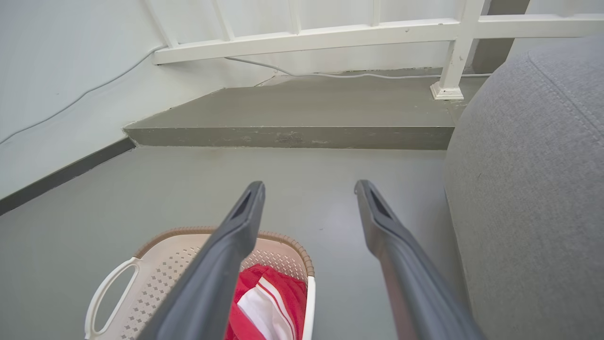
Length of the straight line joining pixel x=450, y=226 and the low concrete step at x=292, y=137?
I get 16.9 inches.

the camera and the low concrete step at x=292, y=137 more than 60 inches apart?
no

Find the depth of the laundry basket at x=160, y=278.
That's 13.7 inches.

Check: the white railing at x=377, y=32 nearer than 9 inches to camera?
no

